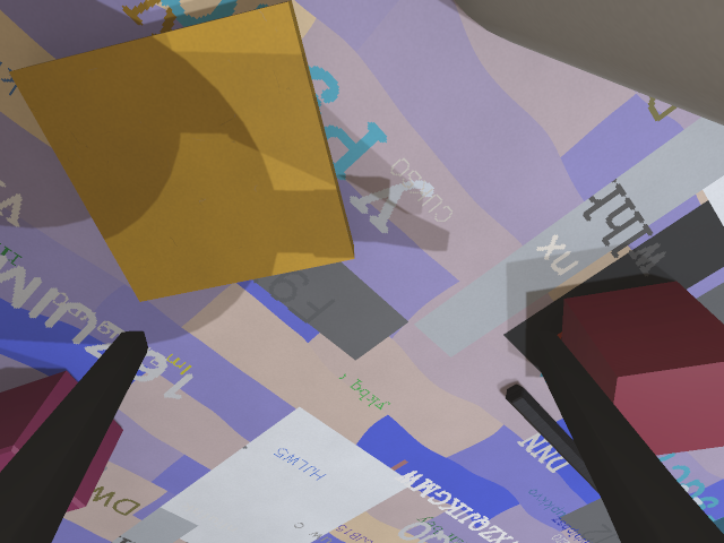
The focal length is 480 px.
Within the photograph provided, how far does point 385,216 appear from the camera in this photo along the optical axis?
13.9cm

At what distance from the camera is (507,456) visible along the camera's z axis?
0.653 feet

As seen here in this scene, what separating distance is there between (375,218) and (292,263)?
0.089ft

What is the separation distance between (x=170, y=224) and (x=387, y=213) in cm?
6.0

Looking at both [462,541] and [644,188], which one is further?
[462,541]

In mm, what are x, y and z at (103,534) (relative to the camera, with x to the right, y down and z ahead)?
(-119, 122, 220)

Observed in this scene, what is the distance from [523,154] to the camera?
0.13m

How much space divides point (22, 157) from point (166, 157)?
0.04 m

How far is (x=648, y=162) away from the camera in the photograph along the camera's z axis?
0.436ft

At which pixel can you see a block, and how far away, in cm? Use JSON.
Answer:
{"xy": [654, 361], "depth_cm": 12.8}

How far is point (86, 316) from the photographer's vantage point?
6.09 inches

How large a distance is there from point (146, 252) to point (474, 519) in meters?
0.19

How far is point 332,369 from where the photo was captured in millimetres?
170

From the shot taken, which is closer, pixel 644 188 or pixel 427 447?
pixel 644 188

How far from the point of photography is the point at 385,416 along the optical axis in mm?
184

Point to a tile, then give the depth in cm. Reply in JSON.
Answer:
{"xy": [197, 152], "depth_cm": 11.9}

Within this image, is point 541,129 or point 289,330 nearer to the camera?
point 541,129

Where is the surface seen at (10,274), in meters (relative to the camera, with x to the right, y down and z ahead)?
(-0.107, 0.001, 0.145)

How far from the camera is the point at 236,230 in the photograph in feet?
0.43
